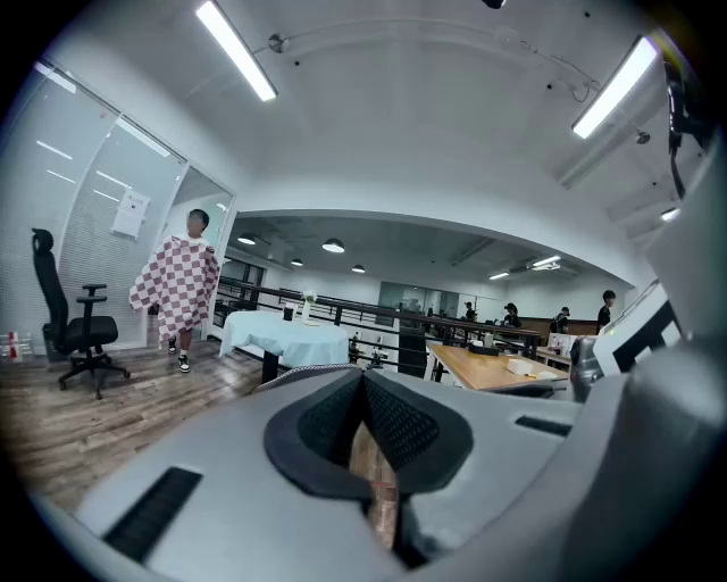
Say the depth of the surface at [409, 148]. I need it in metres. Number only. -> 1.95
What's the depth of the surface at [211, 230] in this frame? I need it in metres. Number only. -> 2.11
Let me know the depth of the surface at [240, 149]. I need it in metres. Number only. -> 1.89
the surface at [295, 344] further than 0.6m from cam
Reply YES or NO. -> YES
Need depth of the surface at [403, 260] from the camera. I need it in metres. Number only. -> 5.35
